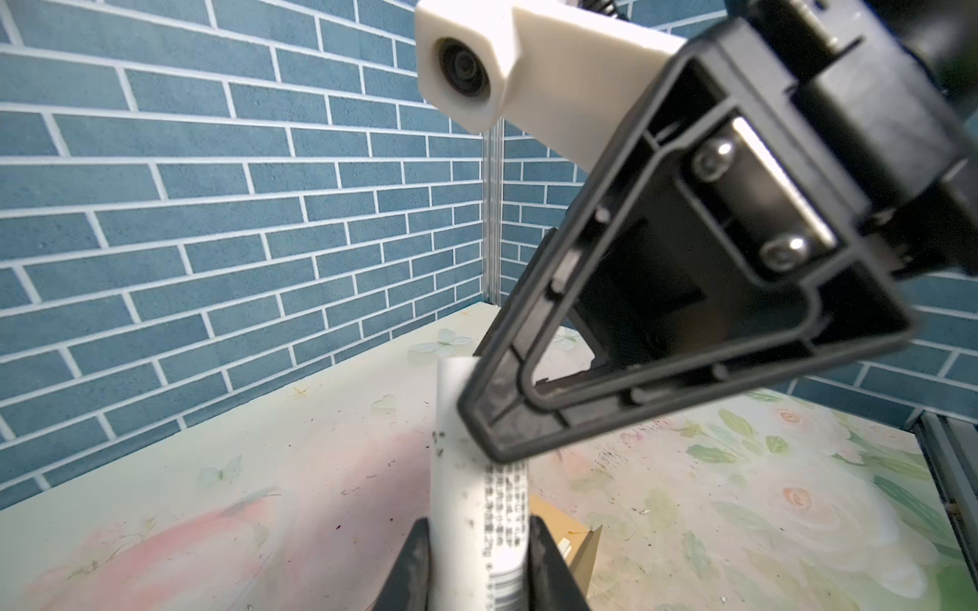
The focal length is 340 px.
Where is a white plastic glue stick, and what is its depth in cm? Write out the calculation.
Location: (480, 497)
Edge pixels: (431, 483), (527, 485)
Span in the image = sqrt((527 - 431)^2 + (485 - 483)^2) = 96 px
Physical span: about 2.2 cm
Depth = focal length * physical span / span in the image = 340 * 2.2 / 96 = 7.8 cm
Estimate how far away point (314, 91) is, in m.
0.477
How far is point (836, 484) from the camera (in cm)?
36.4
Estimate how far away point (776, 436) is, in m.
0.426
